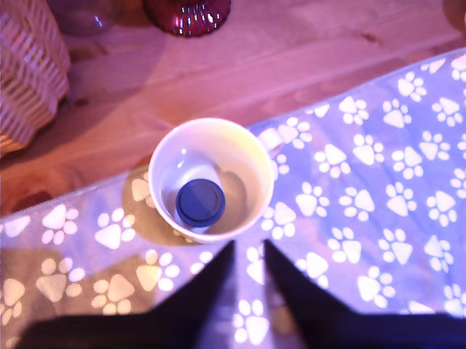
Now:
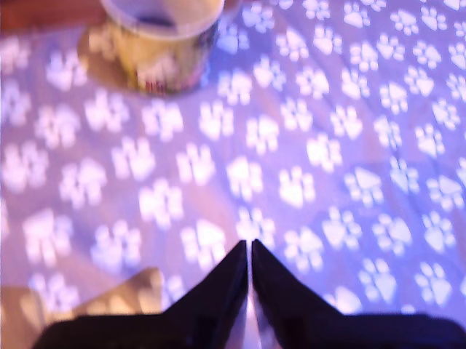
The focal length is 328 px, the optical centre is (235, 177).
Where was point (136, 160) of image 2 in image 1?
hidden
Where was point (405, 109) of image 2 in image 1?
[454, 218]
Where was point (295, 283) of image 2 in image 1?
on the gripper
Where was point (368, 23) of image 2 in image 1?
[410, 117]
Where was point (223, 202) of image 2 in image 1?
out of view
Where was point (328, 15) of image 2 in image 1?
[367, 115]
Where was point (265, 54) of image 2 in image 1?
[305, 174]
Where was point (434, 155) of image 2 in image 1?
out of view
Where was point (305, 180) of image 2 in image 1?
hidden
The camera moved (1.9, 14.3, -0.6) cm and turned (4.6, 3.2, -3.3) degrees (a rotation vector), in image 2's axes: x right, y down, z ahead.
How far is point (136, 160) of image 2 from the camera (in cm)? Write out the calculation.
Same point in image 1: hidden, so can't triangulate
Depth ≈ 25.1 cm
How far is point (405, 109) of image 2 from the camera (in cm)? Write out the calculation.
Same point in image 1: (454, 218)
Lens distortion: small
Corrected for the turn = (454, 218) rotated by (-4.6, -3.2, 3.3) degrees = (428, 255)
Shift in y = 255 - 109 = 146 px
Pixels from centre = 255 - 177 = 78 px
Depth = (focal length * move down - pixels from centre * move ahead) / shift = (328 * 14.3 - 78 * (-0.6)) / 146 = (4690.4 - (-46.8)) / 146 = 4737.2 / 146 = 32.4 cm
